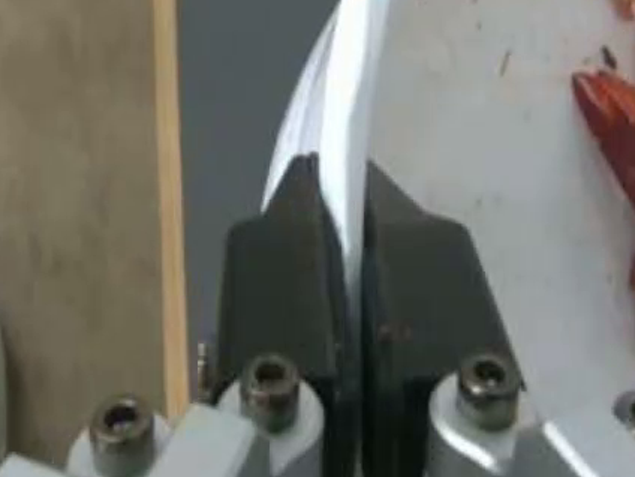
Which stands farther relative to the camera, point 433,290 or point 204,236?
point 204,236

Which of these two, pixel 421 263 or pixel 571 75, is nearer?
pixel 421 263

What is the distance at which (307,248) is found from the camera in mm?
112

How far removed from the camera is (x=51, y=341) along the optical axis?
48.93 inches

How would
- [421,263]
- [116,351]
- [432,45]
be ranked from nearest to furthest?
[421,263], [432,45], [116,351]

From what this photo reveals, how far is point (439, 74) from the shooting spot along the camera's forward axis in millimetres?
182

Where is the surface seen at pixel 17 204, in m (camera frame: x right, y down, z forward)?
(-0.538, -0.045, 1.264)

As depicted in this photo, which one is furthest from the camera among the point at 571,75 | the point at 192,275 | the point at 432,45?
the point at 192,275

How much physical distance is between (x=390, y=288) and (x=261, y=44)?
17.19 inches

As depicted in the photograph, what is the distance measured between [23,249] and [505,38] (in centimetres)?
120.6

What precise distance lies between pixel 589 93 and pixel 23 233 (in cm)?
121.1

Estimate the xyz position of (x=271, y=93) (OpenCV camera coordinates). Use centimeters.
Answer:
(-3.4, -7.8, 51.7)

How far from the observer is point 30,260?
125.0 centimetres

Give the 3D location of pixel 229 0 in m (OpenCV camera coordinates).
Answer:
(-0.065, -0.131, 0.528)

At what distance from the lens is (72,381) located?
1.241 m

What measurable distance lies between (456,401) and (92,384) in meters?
1.233

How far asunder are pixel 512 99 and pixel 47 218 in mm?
1203

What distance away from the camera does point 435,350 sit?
0.317 feet

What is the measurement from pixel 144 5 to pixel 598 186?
1.268m

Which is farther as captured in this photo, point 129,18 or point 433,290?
point 129,18

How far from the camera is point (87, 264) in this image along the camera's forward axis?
1.276 metres

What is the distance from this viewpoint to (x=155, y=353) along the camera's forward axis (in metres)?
1.265

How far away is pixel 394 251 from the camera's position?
112 millimetres
